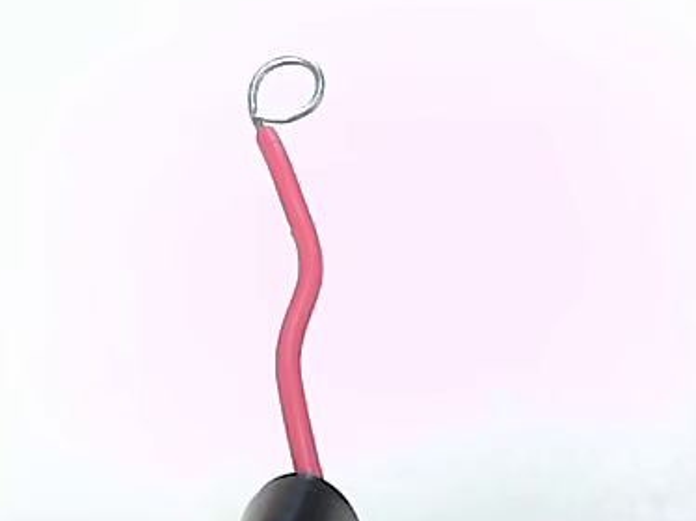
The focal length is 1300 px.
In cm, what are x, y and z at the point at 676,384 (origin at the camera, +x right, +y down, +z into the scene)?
(6.4, 2.4, 24.3)

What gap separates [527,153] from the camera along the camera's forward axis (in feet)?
0.874

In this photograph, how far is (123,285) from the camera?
0.261 meters

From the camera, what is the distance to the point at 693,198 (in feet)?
0.851

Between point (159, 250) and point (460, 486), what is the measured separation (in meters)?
0.079

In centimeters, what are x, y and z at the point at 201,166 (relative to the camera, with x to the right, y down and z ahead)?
(-3.1, -2.0, 27.1)

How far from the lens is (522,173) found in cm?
26.4

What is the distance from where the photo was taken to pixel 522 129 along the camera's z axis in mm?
269

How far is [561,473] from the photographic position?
0.238 m

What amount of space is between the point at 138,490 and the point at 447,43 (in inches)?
4.61

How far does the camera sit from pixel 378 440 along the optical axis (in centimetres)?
24.4

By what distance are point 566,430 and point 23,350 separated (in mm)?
111

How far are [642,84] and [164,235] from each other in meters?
0.107

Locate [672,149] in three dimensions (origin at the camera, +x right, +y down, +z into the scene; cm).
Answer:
(6.8, -2.3, 26.4)

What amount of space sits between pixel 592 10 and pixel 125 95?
0.106 m

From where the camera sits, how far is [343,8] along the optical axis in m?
0.285

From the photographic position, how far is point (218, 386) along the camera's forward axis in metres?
0.250

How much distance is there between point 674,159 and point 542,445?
6.9 cm
